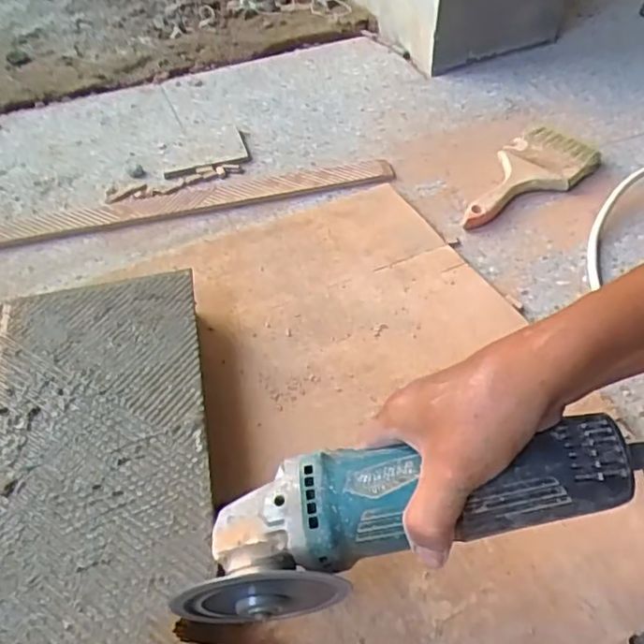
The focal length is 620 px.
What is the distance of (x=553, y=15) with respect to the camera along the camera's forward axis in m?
0.985

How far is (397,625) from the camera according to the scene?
1.379 feet

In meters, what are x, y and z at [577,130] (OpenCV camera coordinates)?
(0.333, -0.250, 0.810)

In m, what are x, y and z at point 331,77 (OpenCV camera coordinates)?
(0.014, -0.360, 0.913)

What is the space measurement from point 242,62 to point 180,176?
293 mm

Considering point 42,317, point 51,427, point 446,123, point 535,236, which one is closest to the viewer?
point 51,427

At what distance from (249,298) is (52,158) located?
0.380 m

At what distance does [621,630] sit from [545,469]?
15.4 cm

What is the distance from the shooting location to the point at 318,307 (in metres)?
0.618

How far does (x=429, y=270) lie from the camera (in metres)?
0.641

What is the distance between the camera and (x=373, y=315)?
60.4 cm

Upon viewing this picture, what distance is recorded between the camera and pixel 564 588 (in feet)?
1.400

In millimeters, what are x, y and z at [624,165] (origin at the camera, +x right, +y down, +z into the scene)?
(372, -192, 762)

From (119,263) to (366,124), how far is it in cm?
38.1

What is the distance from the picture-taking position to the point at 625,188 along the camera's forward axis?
0.713m

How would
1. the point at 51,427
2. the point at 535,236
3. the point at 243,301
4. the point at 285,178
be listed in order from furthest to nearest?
the point at 285,178 > the point at 535,236 > the point at 243,301 > the point at 51,427

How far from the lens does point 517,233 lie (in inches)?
27.25

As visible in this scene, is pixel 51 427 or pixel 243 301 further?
pixel 243 301

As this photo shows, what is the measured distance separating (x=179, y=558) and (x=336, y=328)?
266 millimetres

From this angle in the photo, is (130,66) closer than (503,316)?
No

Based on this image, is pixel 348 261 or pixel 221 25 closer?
pixel 348 261

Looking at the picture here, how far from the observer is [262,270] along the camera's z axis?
65.0 centimetres

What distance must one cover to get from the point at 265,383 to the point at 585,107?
62.3cm
